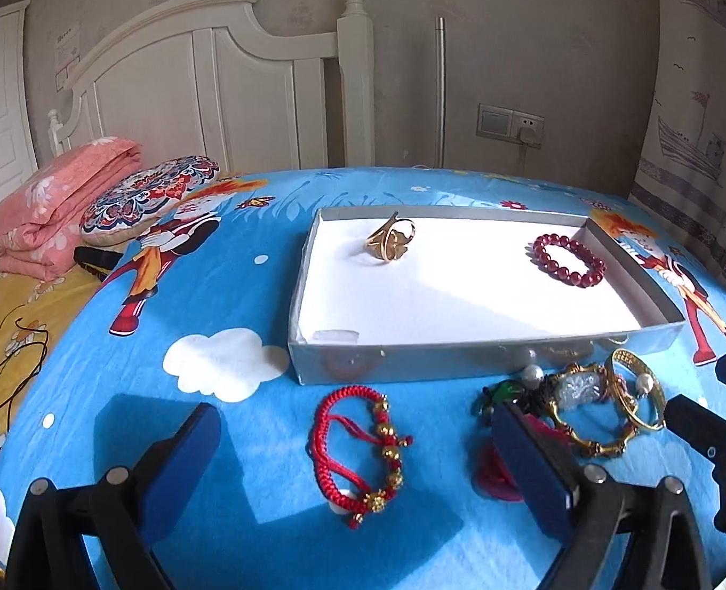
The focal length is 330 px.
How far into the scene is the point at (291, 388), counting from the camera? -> 0.175 metres
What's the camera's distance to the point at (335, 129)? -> 0.778 metres
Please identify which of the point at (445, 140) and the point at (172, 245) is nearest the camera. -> the point at (172, 245)
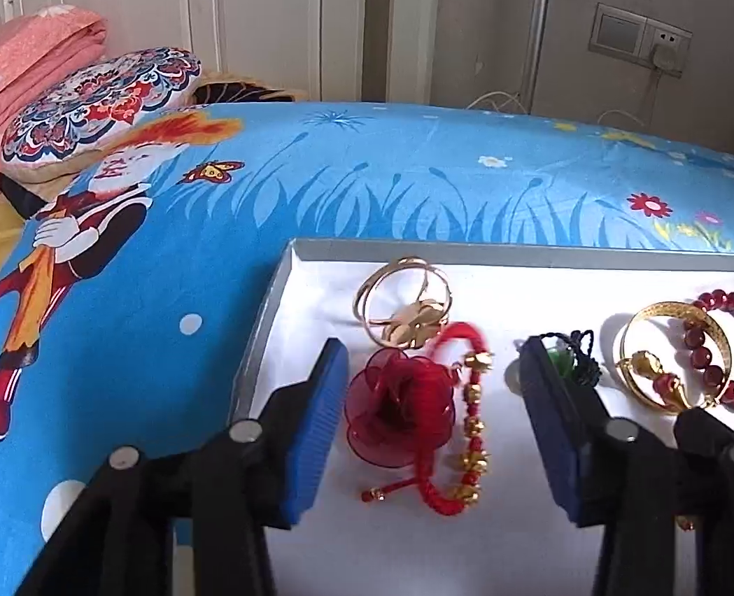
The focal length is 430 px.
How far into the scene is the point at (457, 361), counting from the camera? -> 0.178 metres
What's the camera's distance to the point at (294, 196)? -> 0.278 metres
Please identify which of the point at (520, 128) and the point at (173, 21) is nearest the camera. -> the point at (520, 128)
